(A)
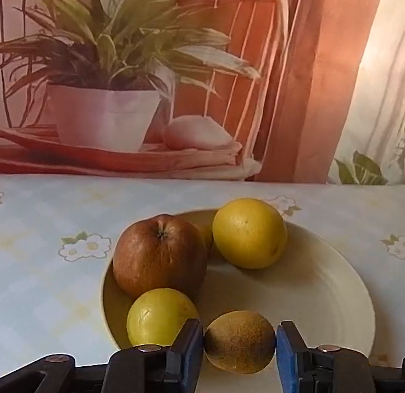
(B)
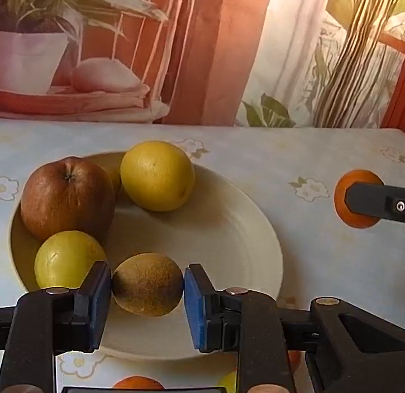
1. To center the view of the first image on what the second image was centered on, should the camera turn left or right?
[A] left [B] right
B
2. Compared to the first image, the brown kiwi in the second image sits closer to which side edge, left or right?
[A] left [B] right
A
